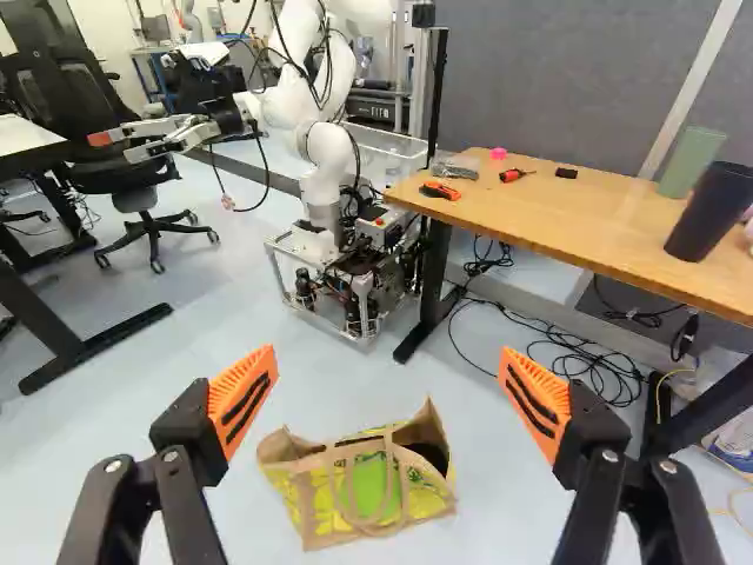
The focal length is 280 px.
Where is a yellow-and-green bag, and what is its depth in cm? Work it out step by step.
Pixel: (374, 486)
Edges: (279, 493), (451, 457)
Size in pixels = √((451 − 279)² + (493 − 457)²) = 176 px
Physical size ≈ 46.2 cm
Depth = focal length × physical size / size in pixels = 280 × 46.2 / 176 = 73.5 cm
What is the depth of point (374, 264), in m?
1.05
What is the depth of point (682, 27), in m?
0.70
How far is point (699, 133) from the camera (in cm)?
70.9
